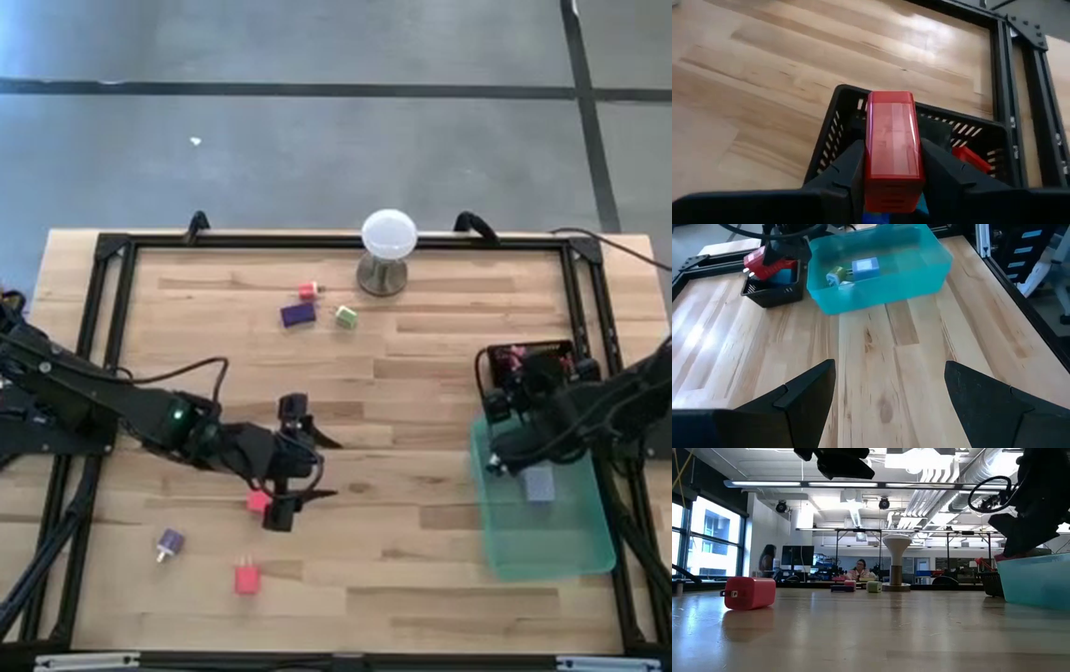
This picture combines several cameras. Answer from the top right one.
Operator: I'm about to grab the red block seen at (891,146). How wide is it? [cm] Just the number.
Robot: 2.6
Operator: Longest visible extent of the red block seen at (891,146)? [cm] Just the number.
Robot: 6.5
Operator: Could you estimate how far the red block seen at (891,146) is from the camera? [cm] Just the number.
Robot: 9.3
